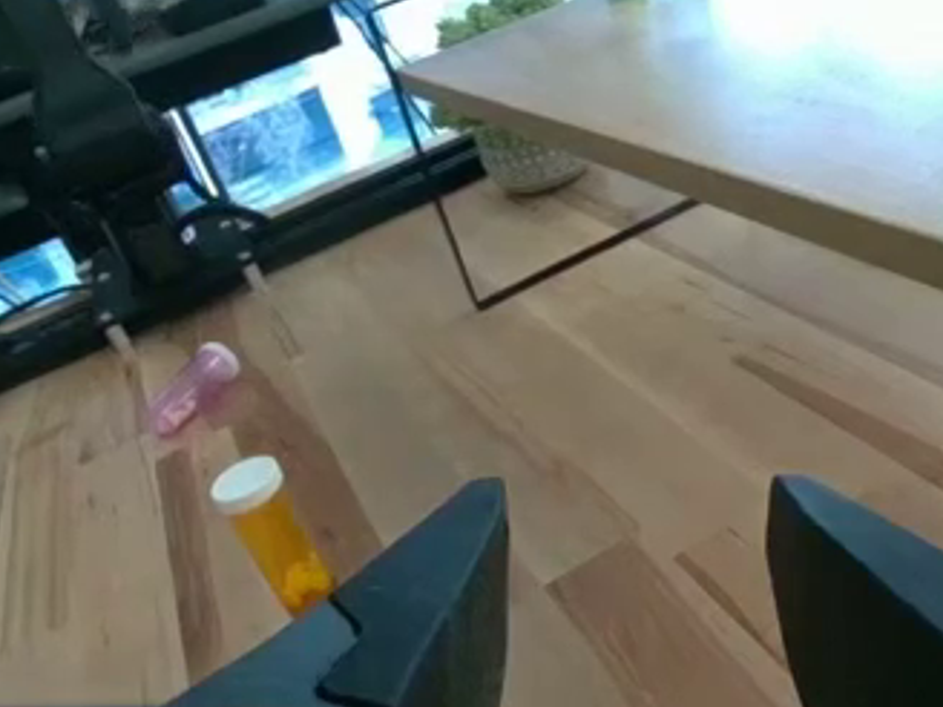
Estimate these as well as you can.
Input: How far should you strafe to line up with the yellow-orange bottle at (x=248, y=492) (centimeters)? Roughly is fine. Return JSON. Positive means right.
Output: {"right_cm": -13}
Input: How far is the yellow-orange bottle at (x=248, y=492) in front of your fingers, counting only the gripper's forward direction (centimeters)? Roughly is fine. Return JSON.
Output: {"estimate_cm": 21}
